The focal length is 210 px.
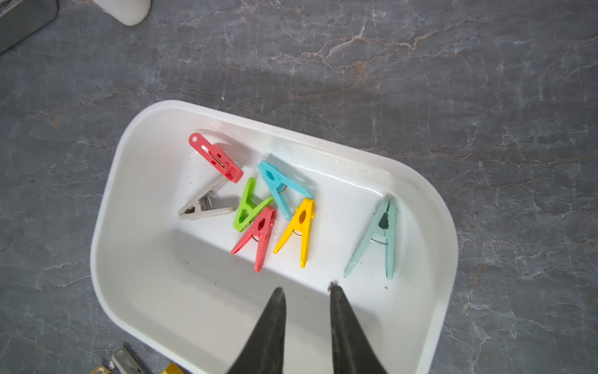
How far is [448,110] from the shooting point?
0.574 feet

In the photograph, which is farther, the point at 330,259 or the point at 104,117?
the point at 104,117

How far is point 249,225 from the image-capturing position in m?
0.202

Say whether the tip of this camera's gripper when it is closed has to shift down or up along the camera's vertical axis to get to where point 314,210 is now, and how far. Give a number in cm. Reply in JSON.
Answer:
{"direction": "up", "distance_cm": 2.6}

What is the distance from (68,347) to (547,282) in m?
0.485

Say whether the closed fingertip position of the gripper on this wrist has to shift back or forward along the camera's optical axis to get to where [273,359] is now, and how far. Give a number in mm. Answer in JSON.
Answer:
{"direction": "back", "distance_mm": 17}

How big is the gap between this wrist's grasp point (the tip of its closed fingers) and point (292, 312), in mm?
113

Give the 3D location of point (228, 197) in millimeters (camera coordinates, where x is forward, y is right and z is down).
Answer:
(211, -74, 15)

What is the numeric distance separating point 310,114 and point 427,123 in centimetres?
10.1

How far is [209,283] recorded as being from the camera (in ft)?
0.685

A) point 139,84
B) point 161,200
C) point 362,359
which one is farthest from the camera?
point 139,84

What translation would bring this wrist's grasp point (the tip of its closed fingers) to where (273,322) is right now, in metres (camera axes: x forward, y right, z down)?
(-0.015, -0.012, -0.001)

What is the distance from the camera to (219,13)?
0.755ft

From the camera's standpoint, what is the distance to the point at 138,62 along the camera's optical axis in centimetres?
25.1

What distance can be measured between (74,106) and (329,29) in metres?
0.331

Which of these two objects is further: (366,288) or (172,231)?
(172,231)

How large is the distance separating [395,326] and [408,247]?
0.059 m

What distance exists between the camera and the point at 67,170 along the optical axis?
26.8 centimetres

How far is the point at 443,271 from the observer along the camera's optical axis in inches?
4.41

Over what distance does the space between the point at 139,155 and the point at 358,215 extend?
0.619ft

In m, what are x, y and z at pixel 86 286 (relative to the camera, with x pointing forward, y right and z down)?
(0.251, -0.258, 0.117)

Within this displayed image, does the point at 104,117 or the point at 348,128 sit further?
the point at 104,117

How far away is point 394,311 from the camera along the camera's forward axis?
16.8cm

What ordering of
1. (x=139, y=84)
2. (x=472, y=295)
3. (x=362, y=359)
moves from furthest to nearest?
(x=139, y=84)
(x=472, y=295)
(x=362, y=359)

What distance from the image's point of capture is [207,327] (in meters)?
0.172

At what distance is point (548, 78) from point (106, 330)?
481 millimetres

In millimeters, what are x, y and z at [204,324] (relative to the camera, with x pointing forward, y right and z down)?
(174, -81, 110)
